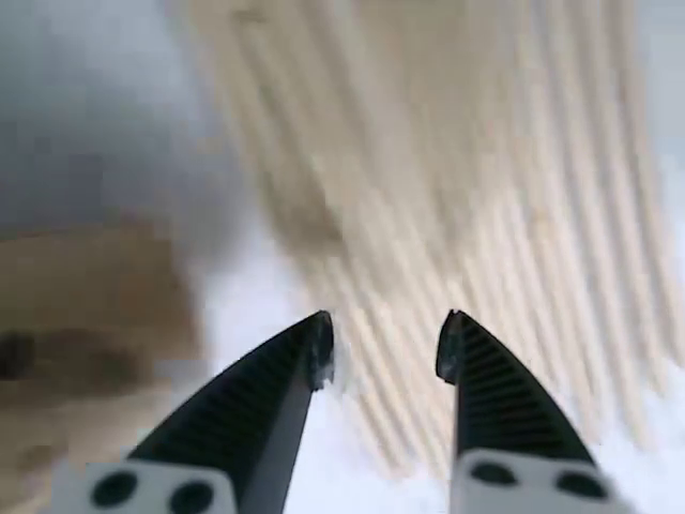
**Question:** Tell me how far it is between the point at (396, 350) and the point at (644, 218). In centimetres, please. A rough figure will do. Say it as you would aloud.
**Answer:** Eight centimetres

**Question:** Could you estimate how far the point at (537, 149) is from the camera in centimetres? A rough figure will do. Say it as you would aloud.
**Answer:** Fourteen centimetres

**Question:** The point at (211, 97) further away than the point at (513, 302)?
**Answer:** No

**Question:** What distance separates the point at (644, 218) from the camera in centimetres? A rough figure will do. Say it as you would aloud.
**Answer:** Fourteen centimetres

